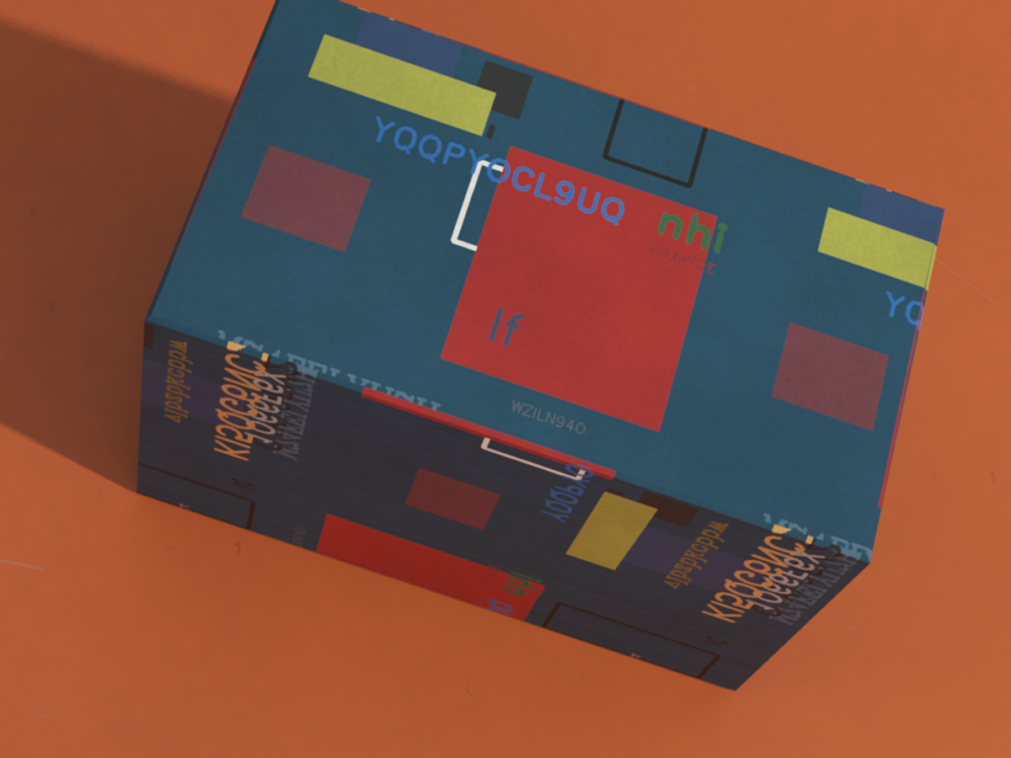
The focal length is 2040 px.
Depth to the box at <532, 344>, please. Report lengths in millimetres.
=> 320 mm
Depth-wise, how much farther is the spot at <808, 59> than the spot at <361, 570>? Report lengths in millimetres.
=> 66 mm
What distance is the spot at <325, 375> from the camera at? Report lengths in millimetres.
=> 312 mm
